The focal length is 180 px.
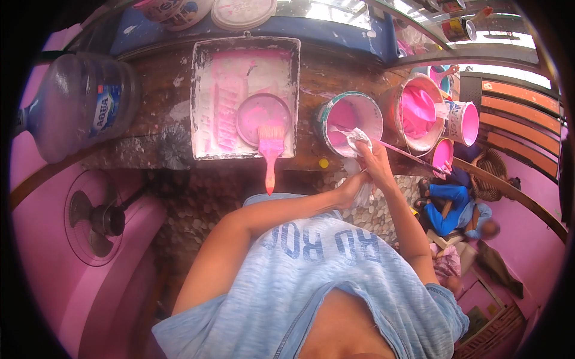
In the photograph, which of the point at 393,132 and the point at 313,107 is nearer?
the point at 313,107

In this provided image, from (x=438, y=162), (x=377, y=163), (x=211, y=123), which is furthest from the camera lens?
(x=438, y=162)

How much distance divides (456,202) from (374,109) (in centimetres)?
174.2

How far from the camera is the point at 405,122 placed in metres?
0.51

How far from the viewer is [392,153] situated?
63.0 centimetres

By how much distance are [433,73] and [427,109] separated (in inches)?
8.08

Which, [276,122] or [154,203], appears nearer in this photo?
[276,122]

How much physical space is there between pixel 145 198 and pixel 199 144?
1013 mm

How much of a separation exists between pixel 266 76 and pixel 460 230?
7.342ft

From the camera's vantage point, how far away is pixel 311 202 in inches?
14.78

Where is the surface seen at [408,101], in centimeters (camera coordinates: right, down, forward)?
(36.3, -24.8, 45.6)

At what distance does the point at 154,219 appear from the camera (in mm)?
1066

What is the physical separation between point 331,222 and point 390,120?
0.39 meters

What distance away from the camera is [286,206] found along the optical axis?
1.202 ft

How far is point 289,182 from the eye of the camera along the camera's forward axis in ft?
4.36

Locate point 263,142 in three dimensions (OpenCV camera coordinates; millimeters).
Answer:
(-75, -100, 473)

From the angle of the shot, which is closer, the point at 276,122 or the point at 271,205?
the point at 271,205

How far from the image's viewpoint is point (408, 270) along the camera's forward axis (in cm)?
18.6

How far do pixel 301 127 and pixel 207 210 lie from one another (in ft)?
3.86

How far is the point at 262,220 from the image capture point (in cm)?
34.1

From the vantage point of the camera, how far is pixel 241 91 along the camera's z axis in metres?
0.45

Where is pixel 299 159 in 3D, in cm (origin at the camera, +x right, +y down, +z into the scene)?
(2.1, -6.9, 58.5)

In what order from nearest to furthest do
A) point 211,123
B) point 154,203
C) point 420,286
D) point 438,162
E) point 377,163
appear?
point 420,286 → point 377,163 → point 211,123 → point 438,162 → point 154,203
